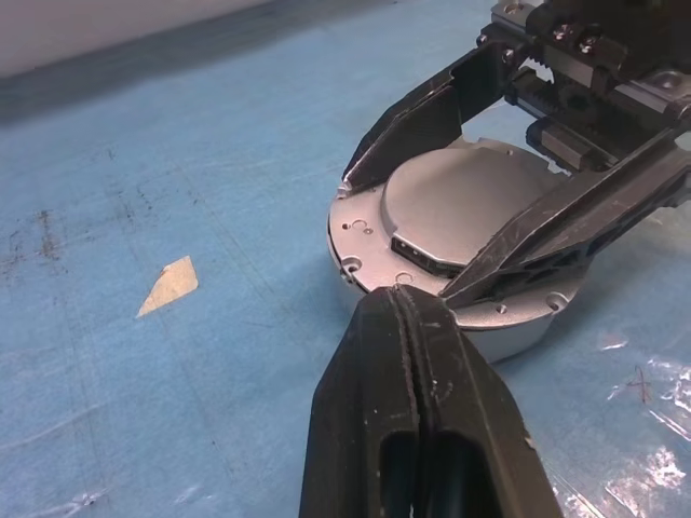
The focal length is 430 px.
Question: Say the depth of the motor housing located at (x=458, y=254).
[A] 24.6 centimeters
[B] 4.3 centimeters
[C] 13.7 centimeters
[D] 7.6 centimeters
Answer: [C] 13.7 centimeters

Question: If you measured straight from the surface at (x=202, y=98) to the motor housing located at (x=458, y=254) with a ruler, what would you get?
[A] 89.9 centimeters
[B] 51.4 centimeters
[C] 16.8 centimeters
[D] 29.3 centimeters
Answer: [D] 29.3 centimeters

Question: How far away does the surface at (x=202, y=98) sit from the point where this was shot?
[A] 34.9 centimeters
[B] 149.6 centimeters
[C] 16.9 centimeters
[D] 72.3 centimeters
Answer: [A] 34.9 centimeters

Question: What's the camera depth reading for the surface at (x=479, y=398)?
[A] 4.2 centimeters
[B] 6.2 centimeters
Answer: [B] 6.2 centimeters

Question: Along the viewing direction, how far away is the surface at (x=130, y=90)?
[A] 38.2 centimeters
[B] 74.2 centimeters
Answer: [A] 38.2 centimeters

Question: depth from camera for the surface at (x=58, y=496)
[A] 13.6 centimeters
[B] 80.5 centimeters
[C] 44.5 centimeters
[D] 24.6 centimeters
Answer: [A] 13.6 centimeters

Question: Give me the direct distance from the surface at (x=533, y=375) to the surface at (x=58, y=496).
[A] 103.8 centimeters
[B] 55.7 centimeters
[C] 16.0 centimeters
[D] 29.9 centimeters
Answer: [C] 16.0 centimeters

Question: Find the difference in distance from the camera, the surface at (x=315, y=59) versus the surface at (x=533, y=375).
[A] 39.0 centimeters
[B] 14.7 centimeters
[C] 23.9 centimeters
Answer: [C] 23.9 centimeters

